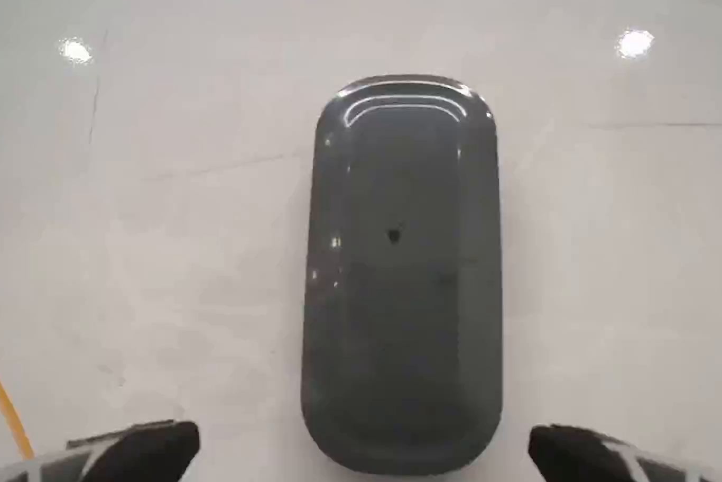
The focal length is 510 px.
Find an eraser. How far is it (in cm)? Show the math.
Location: (400, 277)
Opposite edges: (401, 75), (401, 475)
Span in the image = 475 - 75 = 400 px
Actual span ≈ 12.5 cm
Depth = focal length * actual span / span in the image = 510 * 12.5 / 400 = 15.9 cm
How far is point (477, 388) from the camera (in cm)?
14.5
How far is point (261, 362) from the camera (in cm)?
17.5
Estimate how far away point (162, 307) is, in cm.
18.2
